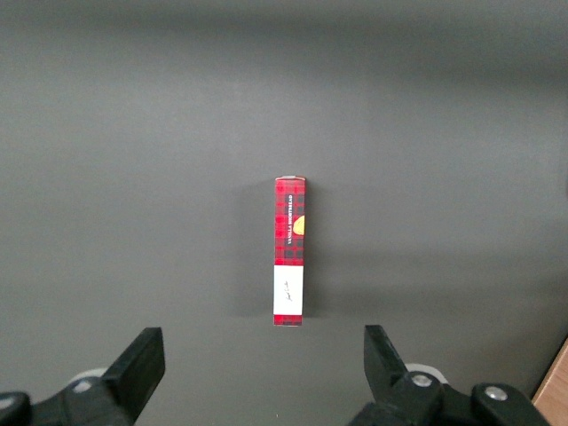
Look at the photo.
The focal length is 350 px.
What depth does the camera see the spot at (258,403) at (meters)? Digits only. 0.624
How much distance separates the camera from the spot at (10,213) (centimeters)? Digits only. 56.5
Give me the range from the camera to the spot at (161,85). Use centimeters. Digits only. 52.9
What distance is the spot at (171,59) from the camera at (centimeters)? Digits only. 52.3
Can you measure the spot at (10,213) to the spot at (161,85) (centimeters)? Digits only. 33.0
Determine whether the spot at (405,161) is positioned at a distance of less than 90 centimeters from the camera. yes
